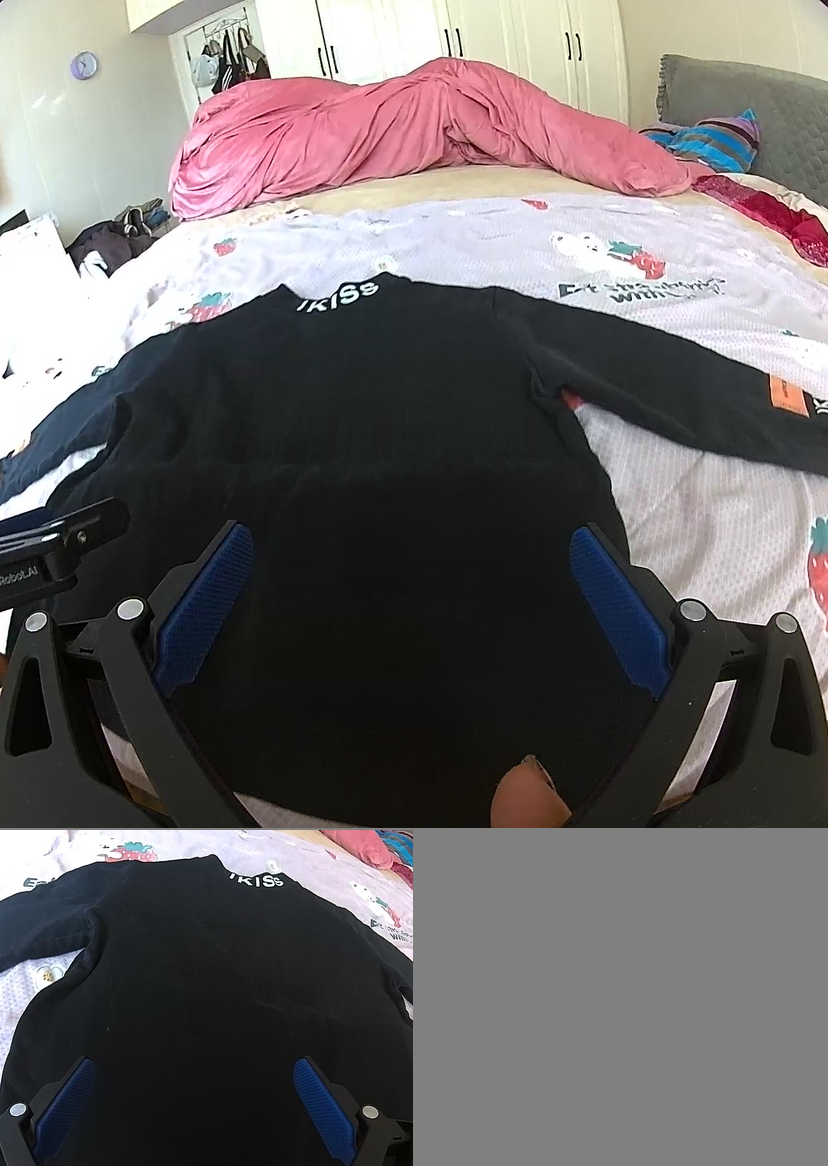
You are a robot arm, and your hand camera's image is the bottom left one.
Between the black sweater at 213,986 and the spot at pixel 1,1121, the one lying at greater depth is the black sweater at 213,986.
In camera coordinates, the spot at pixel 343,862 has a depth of 0.557 meters.
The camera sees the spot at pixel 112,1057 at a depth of 0.147 meters.
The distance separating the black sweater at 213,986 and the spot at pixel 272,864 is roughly 0.328 meters.
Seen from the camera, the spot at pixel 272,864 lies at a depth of 0.397 meters.
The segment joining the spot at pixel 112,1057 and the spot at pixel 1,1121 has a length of 0.096 meters.
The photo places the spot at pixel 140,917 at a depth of 0.231 meters.
